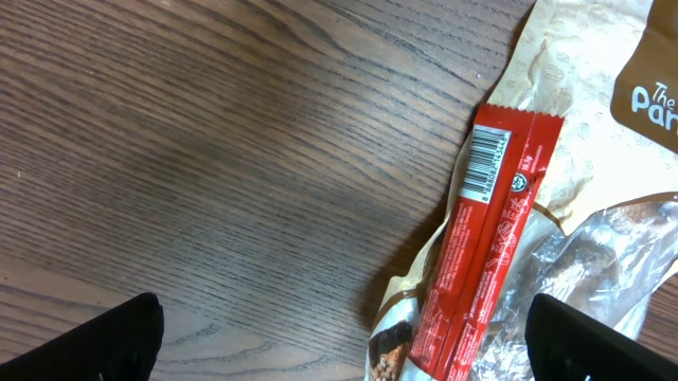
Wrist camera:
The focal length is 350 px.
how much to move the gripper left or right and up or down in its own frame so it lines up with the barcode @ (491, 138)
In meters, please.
right 0.066 and up 0.027
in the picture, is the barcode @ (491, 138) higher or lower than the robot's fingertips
higher
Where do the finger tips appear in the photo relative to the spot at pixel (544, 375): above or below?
above
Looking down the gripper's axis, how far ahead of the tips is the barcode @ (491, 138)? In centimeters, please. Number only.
7.4
